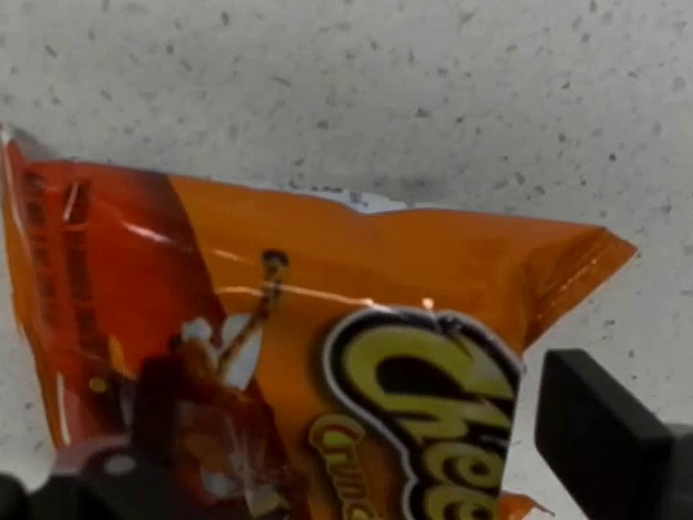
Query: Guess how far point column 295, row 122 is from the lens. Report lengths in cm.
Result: roughly 19.6 centimeters
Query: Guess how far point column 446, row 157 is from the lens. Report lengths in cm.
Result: roughly 21.3 centimeters
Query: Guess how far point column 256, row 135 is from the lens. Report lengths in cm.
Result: roughly 19.3 centimeters
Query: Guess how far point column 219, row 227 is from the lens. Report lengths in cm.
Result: roughly 15.8 centimeters
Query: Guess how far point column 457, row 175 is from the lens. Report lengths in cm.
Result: roughly 21.7 centimeters
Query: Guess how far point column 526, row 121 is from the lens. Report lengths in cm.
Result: roughly 21.6 centimeters
